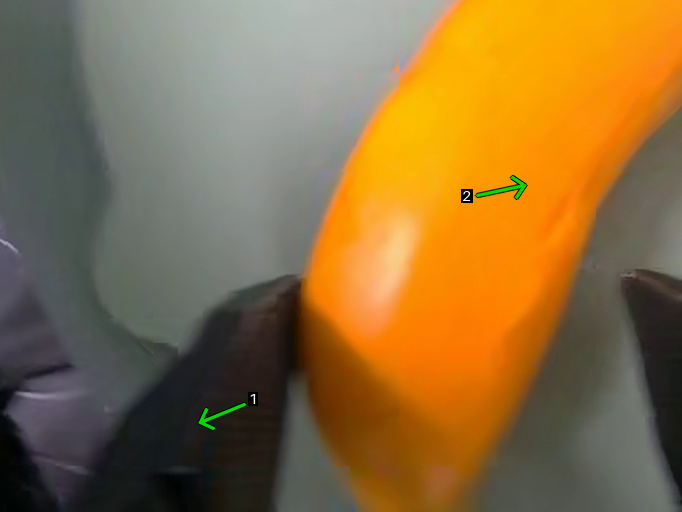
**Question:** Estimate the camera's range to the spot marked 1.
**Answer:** 6.4 centimetres

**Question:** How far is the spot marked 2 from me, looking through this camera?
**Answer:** 7.6 centimetres

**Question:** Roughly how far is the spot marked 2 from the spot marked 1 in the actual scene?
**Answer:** 4.8 centimetres

